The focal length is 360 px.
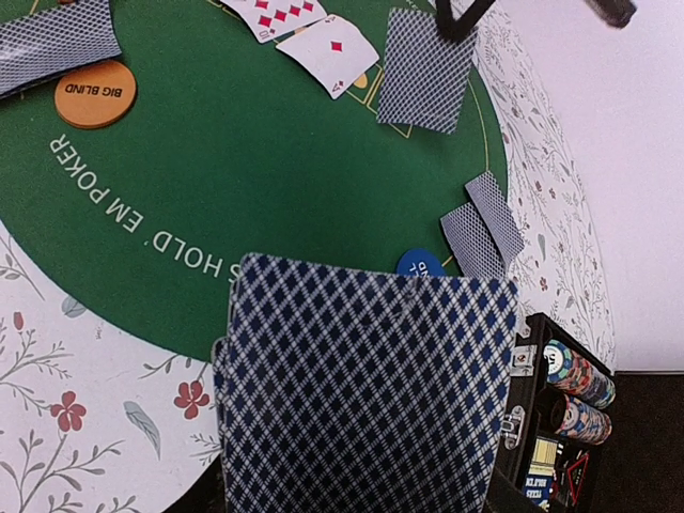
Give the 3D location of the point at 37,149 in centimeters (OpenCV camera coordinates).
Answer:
(-15.9, -5.5, 13.7)

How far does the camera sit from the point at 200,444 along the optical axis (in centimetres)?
15.4

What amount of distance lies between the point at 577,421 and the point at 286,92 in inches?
14.80

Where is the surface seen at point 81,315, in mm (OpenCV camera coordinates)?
(-123, 29, 139)

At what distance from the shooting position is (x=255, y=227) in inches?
7.71

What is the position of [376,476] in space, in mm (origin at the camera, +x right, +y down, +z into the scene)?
(6, 43, 61)

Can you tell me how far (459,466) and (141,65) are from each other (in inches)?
9.55

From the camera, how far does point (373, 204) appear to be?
24.4 cm

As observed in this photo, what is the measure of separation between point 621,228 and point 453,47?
0.439 meters

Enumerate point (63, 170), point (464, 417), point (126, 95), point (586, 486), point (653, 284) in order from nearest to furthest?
point (464, 417) < point (63, 170) < point (126, 95) < point (586, 486) < point (653, 284)

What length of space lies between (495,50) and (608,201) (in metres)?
0.290

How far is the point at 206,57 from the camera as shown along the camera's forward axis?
0.202 meters

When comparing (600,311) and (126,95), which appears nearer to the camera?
(126,95)

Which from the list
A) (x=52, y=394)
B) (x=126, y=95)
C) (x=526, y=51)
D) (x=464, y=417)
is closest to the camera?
(x=464, y=417)

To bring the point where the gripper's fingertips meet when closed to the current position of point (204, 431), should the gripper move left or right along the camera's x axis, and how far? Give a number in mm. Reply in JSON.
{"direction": "left", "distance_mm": 70}

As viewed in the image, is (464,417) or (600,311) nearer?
(464,417)

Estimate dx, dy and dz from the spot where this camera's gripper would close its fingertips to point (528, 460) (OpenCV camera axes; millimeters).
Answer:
(140, 105, 130)

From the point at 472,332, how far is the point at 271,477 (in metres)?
0.047

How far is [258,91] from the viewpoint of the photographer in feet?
0.710

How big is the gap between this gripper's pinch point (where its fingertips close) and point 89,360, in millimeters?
128

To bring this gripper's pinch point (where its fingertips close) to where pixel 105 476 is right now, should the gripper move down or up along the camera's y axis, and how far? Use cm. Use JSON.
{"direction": "down", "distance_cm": 5.3}

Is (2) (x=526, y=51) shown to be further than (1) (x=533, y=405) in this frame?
Yes

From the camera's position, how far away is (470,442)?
6.1 cm

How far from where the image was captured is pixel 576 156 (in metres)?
0.501

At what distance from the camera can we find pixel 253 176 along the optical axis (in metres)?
0.202

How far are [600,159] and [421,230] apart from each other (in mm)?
427

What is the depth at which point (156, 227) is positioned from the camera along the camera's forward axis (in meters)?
0.167
